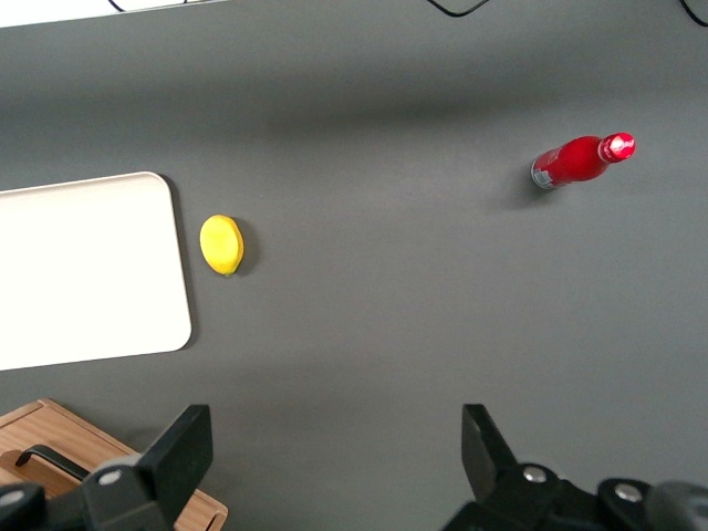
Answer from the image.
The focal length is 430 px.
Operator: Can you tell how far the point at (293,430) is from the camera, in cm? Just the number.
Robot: 66.1
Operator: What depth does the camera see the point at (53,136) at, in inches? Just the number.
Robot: 25.0
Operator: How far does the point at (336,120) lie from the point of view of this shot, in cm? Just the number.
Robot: 62.2
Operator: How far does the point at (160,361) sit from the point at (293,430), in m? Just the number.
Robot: 0.232
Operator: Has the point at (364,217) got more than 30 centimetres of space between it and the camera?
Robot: Yes
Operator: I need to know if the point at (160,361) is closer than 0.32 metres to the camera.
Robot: No
